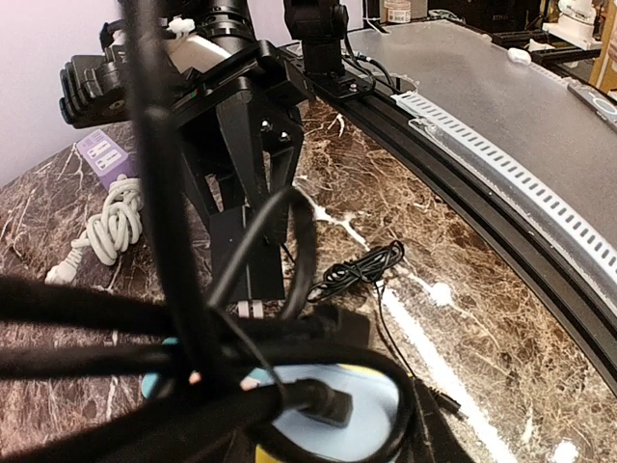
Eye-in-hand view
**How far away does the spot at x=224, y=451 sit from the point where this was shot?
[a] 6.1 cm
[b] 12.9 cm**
[a]

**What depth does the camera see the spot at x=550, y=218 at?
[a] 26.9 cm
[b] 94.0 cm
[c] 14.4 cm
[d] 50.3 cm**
[a]

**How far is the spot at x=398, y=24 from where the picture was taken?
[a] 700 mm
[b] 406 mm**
[a]

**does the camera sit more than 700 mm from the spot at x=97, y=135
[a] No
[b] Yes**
[a]

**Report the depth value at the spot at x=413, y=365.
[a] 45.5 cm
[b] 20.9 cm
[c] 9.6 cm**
[b]

